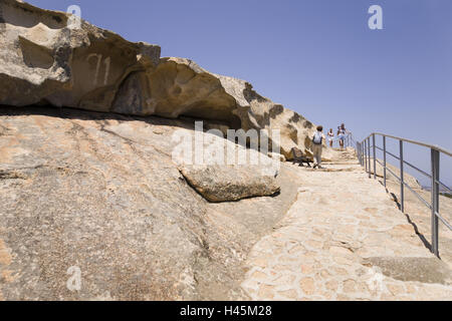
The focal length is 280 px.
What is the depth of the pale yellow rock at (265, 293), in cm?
293.6
